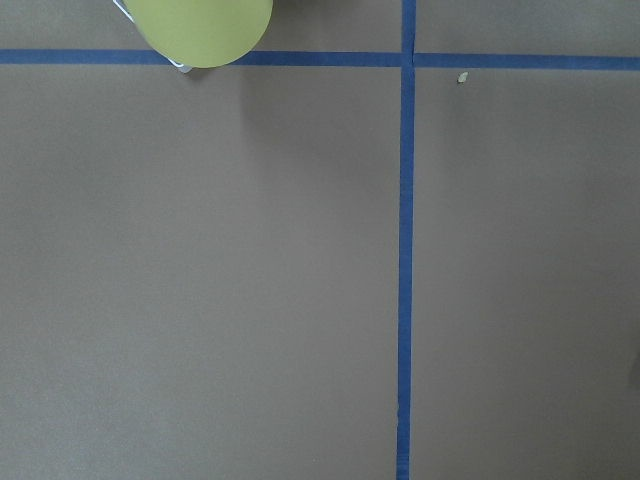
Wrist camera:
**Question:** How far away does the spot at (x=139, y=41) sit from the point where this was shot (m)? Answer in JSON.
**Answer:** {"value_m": 0.318}

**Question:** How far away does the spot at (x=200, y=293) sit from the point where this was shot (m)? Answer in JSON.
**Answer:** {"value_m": 0.336}

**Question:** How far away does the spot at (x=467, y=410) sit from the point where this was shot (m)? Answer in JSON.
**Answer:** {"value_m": 0.352}

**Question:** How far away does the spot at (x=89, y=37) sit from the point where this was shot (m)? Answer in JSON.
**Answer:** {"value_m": 0.316}

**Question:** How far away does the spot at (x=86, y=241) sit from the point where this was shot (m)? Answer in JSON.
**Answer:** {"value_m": 0.328}

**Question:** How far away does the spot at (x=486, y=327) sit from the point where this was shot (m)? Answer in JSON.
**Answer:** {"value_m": 0.347}

